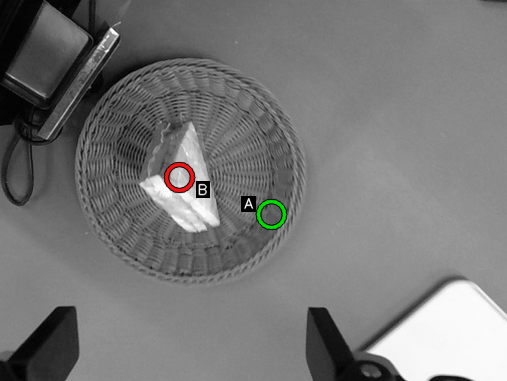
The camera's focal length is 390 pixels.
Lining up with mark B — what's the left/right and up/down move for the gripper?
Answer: That's 36 mm to the left and 20 mm up.
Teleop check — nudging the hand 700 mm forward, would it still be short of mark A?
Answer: No
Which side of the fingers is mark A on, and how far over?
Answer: Maybe 77 mm to the right.
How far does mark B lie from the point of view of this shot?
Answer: Roughly 427 mm.
